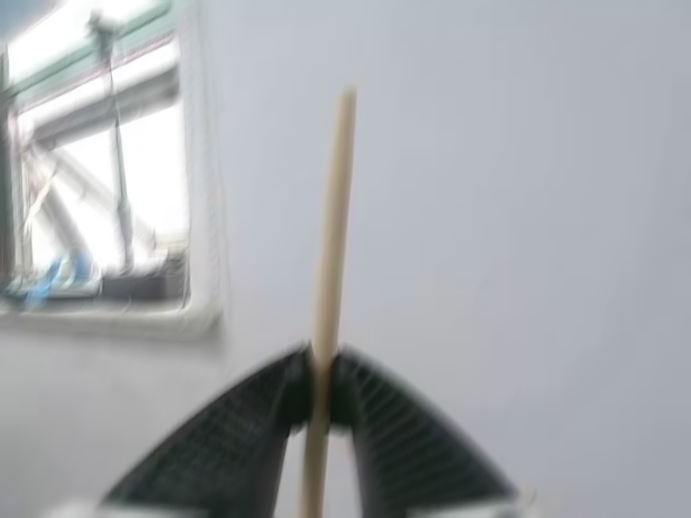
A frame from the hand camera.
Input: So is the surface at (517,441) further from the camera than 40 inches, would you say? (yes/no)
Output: No
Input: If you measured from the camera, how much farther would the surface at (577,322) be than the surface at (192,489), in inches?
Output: ~13.2 inches
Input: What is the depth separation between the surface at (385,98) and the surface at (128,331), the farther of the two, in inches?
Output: ~11.5 inches
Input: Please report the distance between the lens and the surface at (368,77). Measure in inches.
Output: ~19.7 inches
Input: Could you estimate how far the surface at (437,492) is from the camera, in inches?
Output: ~3.2 inches
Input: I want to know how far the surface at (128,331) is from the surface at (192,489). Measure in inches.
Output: ~30.3 inches
